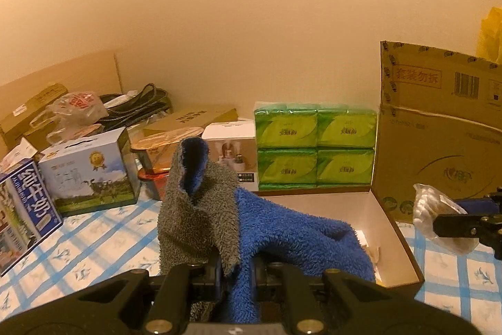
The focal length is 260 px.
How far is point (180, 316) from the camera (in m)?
0.065
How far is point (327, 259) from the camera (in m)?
0.135
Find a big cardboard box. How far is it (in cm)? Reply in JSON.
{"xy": [449, 126], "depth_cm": 35.8}
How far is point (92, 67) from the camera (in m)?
1.332
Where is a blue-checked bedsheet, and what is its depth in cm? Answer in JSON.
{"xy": [96, 247], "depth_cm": 56.6}
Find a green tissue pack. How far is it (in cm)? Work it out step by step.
Pixel: (278, 165)
Edges: (258, 166), (316, 166)
Apparent size = 316 - 258 = 58 px
Physical size ≈ 12.8 cm
Distance from the camera = focal length * physical size / apparent size = 260 * 12.8 / 58 = 57.4 cm
